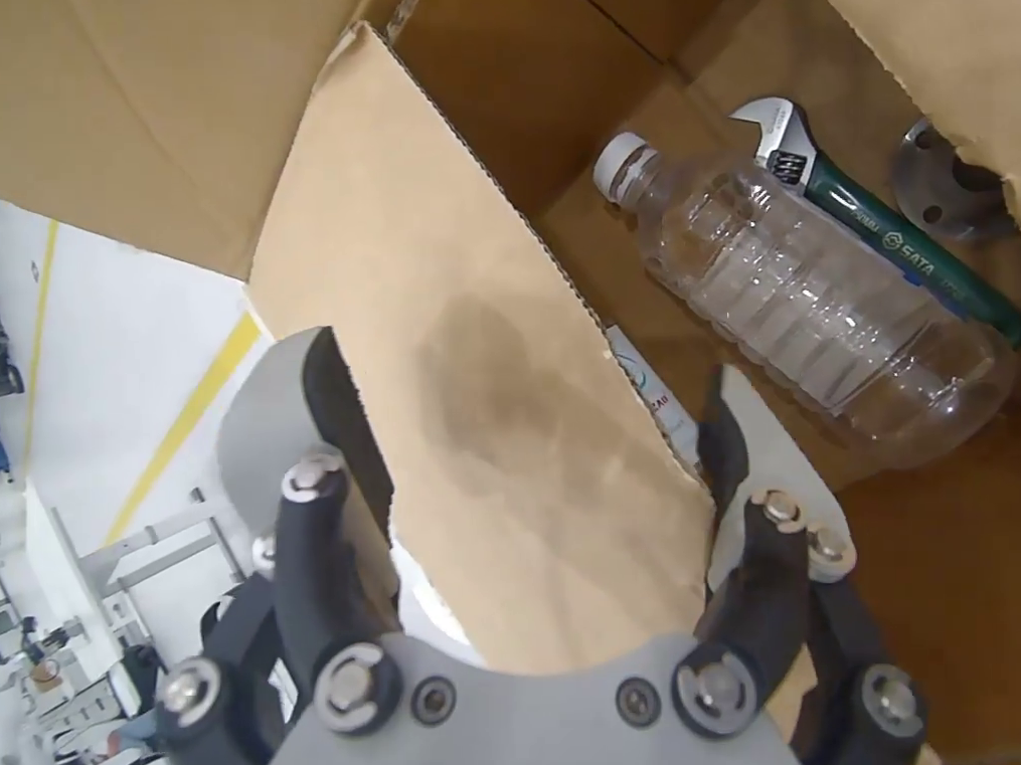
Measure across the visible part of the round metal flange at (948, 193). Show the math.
True span ≈ 4.9 cm
Edge pixels: (897, 153), (1001, 234)
Span in the image = √((1001 - 897)² + (234 - 153)²) = 132 px
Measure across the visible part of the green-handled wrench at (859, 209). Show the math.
True span ≈ 13.0 cm
Edge pixels: (744, 105), (985, 323)
Span in the image = √((985 - 744)² + (323 - 105)²) = 325 px
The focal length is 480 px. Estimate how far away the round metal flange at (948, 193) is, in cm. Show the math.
Distance = focal length · true span / span in the image = 480 · 4.9 / 132 = 17.8 cm
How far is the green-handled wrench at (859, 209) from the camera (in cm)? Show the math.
Distance = focal length · true span / span in the image = 480 · 13.0 / 325 = 19.2 cm
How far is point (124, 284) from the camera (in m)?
2.094
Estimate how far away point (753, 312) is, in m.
0.207
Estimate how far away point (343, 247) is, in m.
0.160
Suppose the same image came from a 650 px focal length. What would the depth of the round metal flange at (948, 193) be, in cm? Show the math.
Distance = focal length · true span / span in the image = 650 · 4.9 / 132 = 24.1 cm
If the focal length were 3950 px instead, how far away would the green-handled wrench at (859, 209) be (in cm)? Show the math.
Distance = focal length · true span / span in the image = 3950 · 13.0 / 325 = 158.0 cm
